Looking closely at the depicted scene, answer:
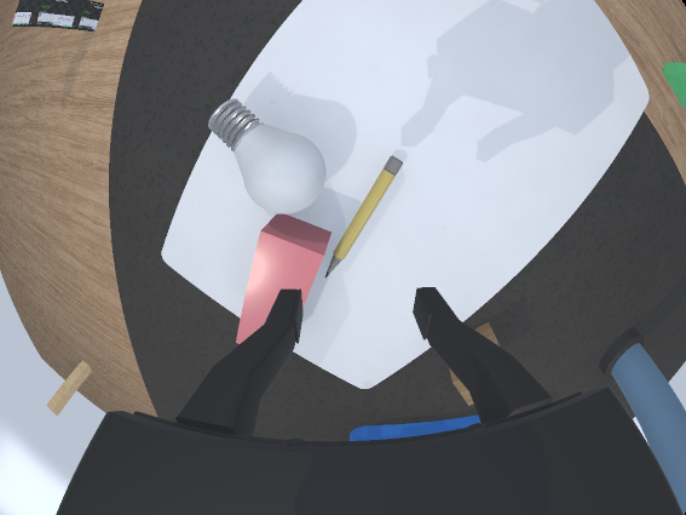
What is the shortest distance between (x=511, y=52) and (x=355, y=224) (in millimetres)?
172

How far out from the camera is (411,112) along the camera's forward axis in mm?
154

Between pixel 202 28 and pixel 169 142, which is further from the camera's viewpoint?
pixel 169 142

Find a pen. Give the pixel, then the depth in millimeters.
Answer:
[365,211], 178 millimeters

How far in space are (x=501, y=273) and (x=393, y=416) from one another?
0.754ft

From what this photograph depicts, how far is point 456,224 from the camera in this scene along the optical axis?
18.6 centimetres

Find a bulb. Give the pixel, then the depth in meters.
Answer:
(270, 160), 0.130 meters

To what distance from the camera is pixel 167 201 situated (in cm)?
19.7

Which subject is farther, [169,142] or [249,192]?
[169,142]

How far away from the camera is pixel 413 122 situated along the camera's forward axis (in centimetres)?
15.7

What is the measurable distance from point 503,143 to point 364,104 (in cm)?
10.0

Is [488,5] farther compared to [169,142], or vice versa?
[169,142]

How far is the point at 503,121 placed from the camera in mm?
148

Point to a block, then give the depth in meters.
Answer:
(281, 267), 0.168 meters

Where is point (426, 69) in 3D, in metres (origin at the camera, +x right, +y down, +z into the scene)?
(0.055, -0.121, 0.139)

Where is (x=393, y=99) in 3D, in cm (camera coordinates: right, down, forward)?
(3.3, -10.1, 15.1)

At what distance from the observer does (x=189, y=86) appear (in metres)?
0.152

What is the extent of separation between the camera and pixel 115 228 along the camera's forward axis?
0.214m

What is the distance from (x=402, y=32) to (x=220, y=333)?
313 millimetres

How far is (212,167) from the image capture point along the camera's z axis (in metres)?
0.180
